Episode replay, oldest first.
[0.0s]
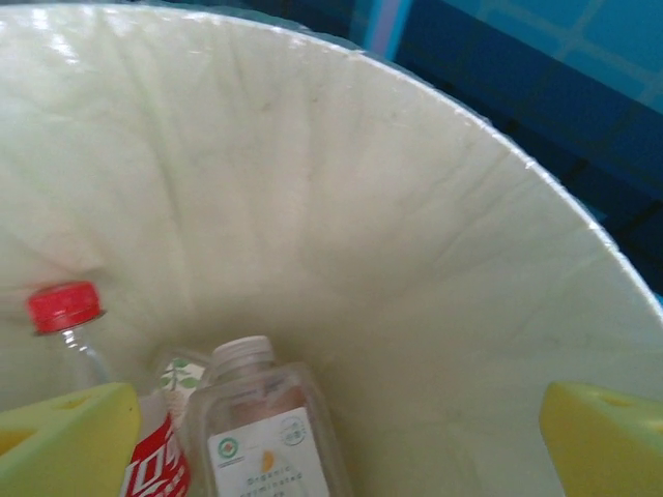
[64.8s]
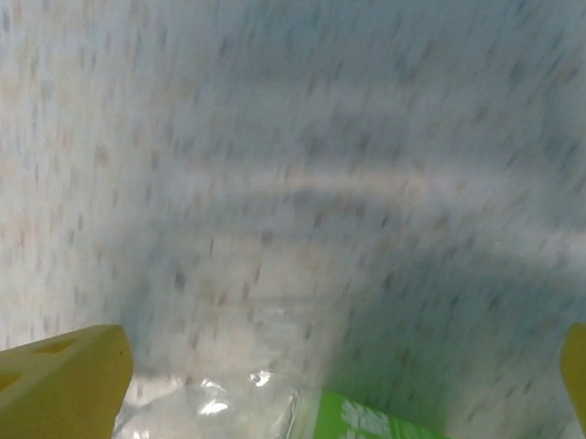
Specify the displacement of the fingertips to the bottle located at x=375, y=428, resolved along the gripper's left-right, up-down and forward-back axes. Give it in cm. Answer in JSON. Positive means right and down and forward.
{"right_cm": 0.8, "down_cm": 3.0, "forward_cm": 0.2}
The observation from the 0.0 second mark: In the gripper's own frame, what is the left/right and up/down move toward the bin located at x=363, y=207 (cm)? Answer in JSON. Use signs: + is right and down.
{"right_cm": 1.0, "down_cm": -1.8}
